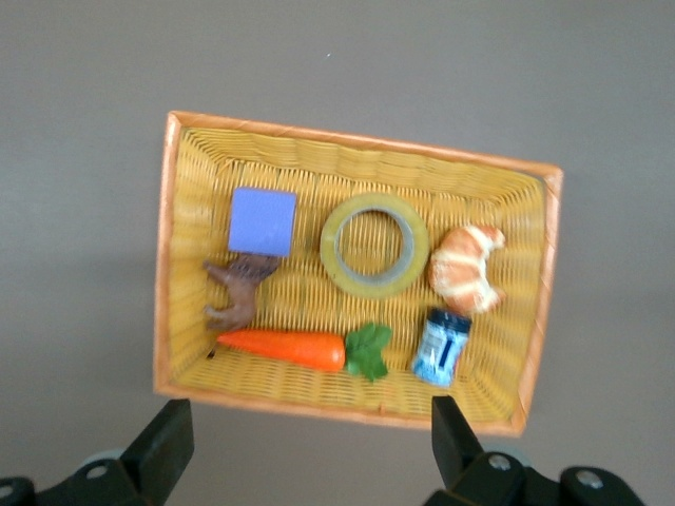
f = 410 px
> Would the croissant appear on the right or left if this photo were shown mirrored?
left
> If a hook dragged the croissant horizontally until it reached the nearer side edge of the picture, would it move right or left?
right
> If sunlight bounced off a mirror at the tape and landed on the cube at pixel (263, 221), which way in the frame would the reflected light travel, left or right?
left
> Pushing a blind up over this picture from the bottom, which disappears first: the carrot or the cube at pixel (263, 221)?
the carrot
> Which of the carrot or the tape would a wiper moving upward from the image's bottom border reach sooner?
the carrot
